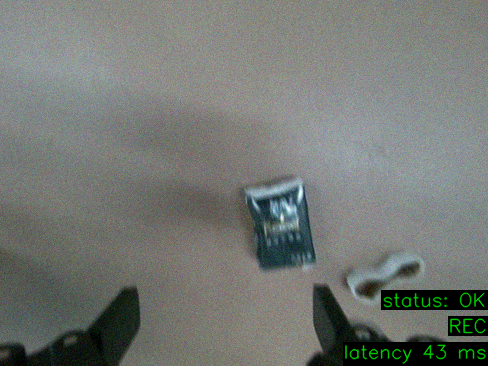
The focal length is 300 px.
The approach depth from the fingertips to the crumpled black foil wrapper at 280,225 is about 8.5 cm.
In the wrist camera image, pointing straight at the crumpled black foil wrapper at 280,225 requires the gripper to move up.
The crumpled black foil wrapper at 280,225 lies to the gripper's right.
